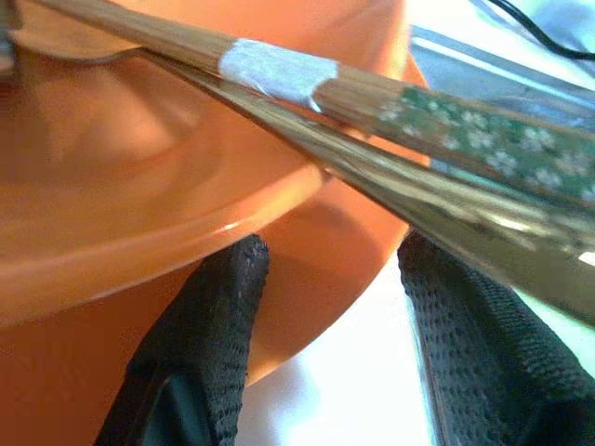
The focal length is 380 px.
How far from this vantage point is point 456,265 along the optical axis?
0.238ft

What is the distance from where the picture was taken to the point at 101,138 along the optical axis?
11.3cm

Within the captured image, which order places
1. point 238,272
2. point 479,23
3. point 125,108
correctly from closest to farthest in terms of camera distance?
1. point 238,272
2. point 125,108
3. point 479,23

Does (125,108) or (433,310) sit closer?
(433,310)

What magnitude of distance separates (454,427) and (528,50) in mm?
299

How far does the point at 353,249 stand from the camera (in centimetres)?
10.6

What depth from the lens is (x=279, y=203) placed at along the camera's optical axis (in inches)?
2.41

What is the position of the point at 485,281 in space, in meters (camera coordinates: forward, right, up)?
(0.067, 0.033, -0.010)

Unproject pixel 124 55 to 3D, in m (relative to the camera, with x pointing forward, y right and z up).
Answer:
(0.100, -0.047, 0.045)

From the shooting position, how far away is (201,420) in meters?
0.06

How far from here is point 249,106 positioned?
0.226 ft

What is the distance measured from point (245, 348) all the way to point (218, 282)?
0.061ft

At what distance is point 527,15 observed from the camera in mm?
296

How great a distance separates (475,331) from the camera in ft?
0.21

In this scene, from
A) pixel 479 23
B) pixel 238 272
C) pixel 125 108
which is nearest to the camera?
pixel 238 272

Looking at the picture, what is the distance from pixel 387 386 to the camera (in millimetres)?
112

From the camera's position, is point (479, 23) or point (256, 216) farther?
point (479, 23)

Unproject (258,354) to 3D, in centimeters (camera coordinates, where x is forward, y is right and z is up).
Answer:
(8.9, -1.0, -3.1)

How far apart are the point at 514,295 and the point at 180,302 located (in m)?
0.06

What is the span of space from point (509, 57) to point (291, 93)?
26.6 cm

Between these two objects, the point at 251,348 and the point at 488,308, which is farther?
the point at 251,348

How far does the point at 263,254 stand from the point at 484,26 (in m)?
0.28

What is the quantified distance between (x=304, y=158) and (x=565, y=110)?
0.29m
